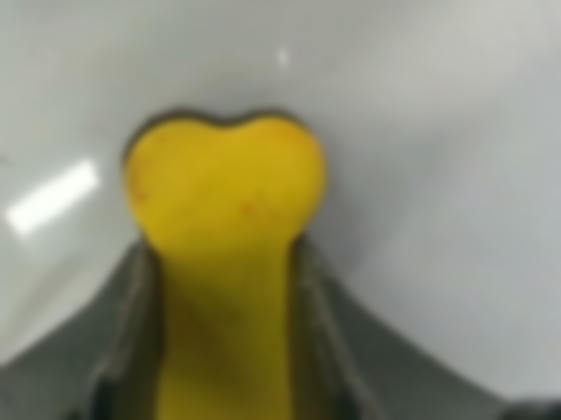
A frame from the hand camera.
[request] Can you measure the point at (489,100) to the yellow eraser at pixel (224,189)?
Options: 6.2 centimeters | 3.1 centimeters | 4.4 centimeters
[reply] 6.2 centimeters
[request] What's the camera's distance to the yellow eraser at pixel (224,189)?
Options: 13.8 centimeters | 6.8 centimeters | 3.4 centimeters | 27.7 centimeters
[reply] 13.8 centimeters
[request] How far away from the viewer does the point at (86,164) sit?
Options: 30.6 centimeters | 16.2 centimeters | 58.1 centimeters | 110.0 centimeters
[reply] 16.2 centimeters
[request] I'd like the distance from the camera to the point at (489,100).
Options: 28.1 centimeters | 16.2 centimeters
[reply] 16.2 centimeters
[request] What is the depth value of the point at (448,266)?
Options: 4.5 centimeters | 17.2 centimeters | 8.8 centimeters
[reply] 17.2 centimeters
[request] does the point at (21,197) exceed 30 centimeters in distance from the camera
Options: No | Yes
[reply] No
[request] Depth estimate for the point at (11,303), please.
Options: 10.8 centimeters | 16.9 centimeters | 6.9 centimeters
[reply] 16.9 centimeters
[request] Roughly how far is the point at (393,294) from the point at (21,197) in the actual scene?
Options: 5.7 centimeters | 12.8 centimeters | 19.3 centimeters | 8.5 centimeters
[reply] 8.5 centimeters
